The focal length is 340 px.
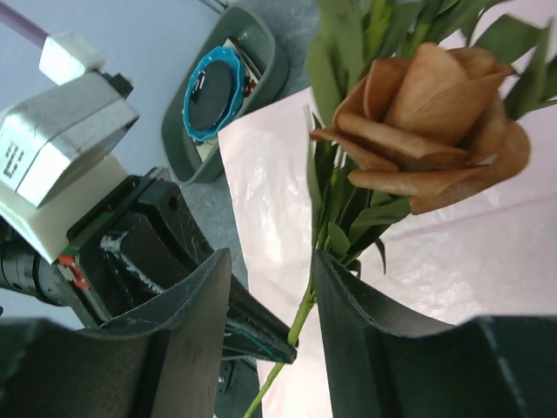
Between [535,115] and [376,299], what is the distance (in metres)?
0.378

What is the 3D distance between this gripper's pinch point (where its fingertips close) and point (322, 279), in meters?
0.035

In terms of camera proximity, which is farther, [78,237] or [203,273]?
[78,237]

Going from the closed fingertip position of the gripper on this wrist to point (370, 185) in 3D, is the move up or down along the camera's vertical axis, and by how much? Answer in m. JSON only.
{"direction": "up", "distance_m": 0.030}

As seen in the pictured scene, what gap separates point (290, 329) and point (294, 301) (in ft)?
1.108

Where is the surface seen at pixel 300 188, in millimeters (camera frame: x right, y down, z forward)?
(39, -35, 557)

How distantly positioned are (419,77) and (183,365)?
0.113 metres

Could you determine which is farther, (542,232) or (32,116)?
(542,232)

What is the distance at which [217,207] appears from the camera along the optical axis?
707mm

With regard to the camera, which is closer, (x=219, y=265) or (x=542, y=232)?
(x=219, y=265)

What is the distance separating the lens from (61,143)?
0.119 metres

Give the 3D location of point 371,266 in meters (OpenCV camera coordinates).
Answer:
(0.124, 0.074, 0.449)

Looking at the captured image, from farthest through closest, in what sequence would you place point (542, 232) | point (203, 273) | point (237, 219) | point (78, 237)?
point (237, 219), point (542, 232), point (78, 237), point (203, 273)

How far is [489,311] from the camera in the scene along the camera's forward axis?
1.126ft

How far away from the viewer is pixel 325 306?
113 mm

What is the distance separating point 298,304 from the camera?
0.519m

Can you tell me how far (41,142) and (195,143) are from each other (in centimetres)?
63.9

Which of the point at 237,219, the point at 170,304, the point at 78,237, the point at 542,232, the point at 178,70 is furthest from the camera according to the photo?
the point at 178,70

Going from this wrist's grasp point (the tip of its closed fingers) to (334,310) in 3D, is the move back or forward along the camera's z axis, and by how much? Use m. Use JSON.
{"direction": "back", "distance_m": 0.052}

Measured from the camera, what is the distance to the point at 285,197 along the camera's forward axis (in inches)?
22.46

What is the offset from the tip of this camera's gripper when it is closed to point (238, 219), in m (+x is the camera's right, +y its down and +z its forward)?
(-0.067, -0.005, 0.454)

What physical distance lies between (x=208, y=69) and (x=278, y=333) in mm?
651

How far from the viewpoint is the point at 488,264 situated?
35.2 centimetres

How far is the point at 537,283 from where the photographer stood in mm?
319

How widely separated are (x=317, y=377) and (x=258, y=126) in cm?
40.4

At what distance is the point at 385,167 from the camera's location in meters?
0.122

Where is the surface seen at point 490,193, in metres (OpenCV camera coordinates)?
(0.233, -0.018, 0.367)
